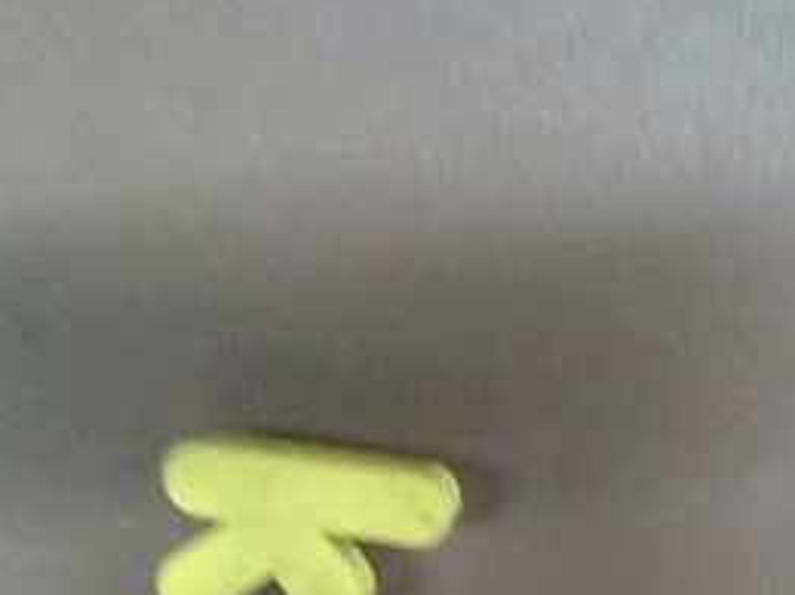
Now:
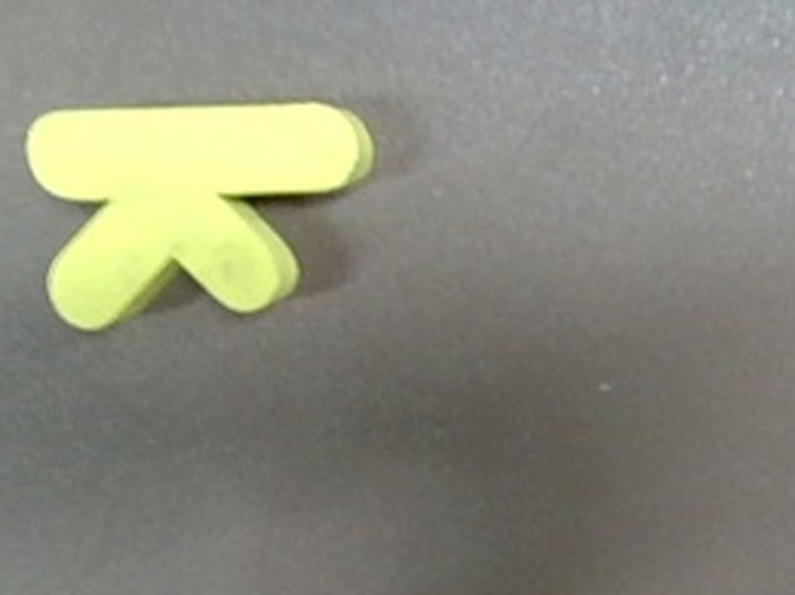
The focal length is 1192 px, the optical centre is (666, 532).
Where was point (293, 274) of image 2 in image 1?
[372, 593]
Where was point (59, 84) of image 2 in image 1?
[195, 402]
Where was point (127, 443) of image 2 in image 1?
out of view
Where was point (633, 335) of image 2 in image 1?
out of view
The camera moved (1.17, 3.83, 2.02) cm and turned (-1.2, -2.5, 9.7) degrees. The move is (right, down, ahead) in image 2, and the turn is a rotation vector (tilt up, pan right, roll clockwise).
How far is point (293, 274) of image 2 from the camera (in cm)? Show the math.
In image 1: (372, 593)
Lens distortion: small
With the camera's turn undone = (372, 593) rotated by (1.2, 2.5, -9.7) degrees = (439, 611)
Parallax in y = 611 - 274 = 337 px
Pixels from centre = 611 - 532 = 79 px
Depth = (focal length * move down - pixels from centre * move ahead) / parallax = (1192 * 3.83 - 79 * 2.02) / 337 = (4565.36 - 159.58) / 337 = 4405.78 / 337 = 13.1 cm
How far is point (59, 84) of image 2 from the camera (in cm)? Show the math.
In image 1: (195, 402)
Lens distortion: small
With the camera's turn undone = (195, 402) rotated by (1.2, 2.5, -9.7) degrees = (236, 455)
Parallax in y = 455 - 84 = 371 px
Pixels from centre = 455 - 532 = -77 px
Depth = (focal length * move down - pixels from centre * move ahead) / parallax = (1192 * 3.83 - (-77) * 2.02) / 371 = (4565.36 - (-155.54)) / 371 = 4720.9 / 371 = 12.7 cm
